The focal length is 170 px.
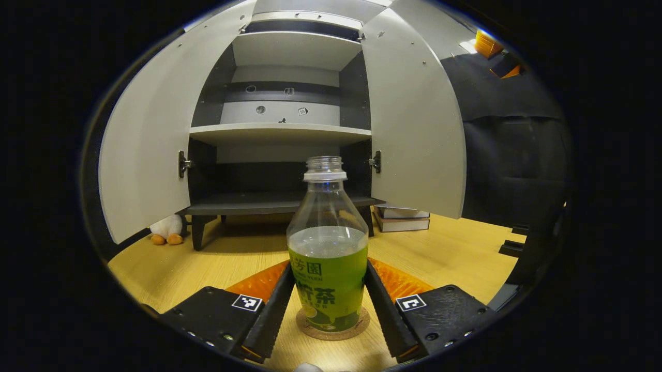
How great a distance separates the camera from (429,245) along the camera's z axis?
1.184 feet

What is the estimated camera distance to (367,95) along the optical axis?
41.8 centimetres

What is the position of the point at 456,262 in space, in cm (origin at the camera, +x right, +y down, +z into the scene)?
(27.4, 18.6, 26.1)

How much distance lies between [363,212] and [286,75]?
26.39 inches

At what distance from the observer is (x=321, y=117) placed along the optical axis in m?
0.615

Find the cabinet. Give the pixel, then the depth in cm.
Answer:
(282, 135), 38.4 cm

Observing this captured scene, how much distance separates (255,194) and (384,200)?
1.269ft

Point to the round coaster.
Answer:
(335, 335)

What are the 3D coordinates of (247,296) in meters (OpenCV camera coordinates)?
(-0.051, 0.071, 0.068)

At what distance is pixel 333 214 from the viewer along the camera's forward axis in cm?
11.0

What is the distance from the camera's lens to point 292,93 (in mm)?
547

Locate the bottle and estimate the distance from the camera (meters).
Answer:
(327, 248), 0.099 meters

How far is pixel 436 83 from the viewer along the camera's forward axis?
0.646ft

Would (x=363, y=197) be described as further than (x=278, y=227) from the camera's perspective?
No

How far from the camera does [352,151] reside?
52.4 centimetres

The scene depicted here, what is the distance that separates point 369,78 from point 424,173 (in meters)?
0.358

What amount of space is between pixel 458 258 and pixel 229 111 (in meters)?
0.876

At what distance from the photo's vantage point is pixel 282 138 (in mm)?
425

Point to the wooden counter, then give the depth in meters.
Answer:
(455, 253), 0.300 meters

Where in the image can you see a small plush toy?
(165, 230)

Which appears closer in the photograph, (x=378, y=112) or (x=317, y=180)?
(x=317, y=180)

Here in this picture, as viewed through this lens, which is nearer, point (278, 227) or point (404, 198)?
point (404, 198)
